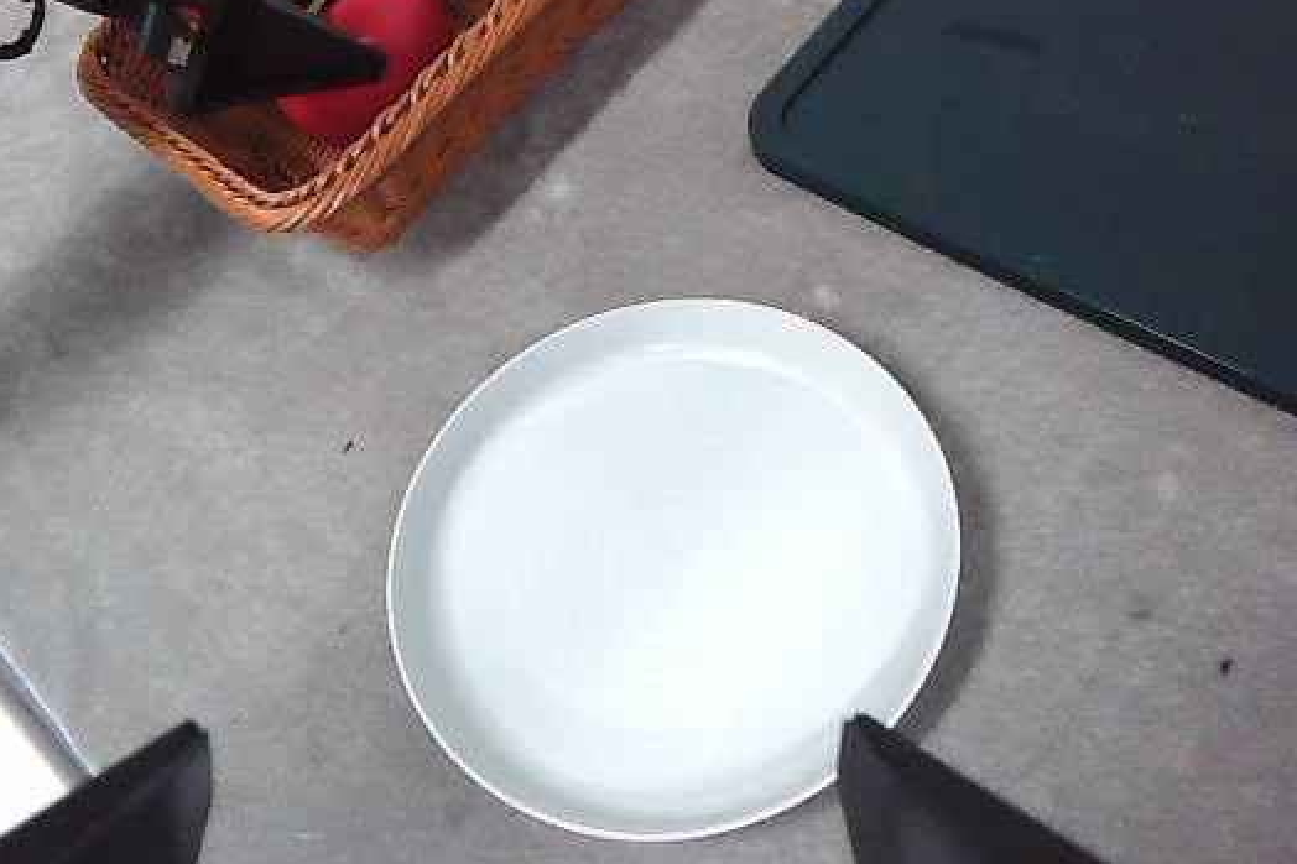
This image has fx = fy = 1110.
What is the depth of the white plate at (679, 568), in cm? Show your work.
True size ~ 18.5 cm
Edges: (458, 767), (884, 370)
Size in pixels = sqrt((884 - 458)**2 + (767 - 370)**2) = 582 px
Depth = focal length * true size / size in pixels = 1110 * 18.5 / 582 = 35.3 cm
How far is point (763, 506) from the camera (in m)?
0.366
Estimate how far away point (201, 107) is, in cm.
42.2
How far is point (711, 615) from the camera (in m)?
0.356
